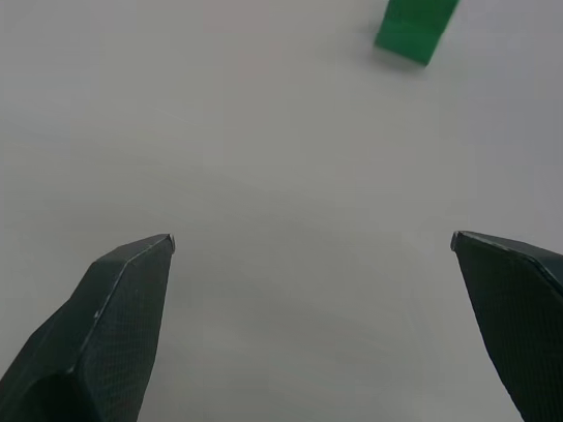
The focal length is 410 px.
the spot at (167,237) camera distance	9.6 cm.
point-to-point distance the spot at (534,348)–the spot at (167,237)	7.7 cm.
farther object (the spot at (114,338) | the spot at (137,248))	The spot at (137,248).
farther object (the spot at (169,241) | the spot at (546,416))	The spot at (169,241).
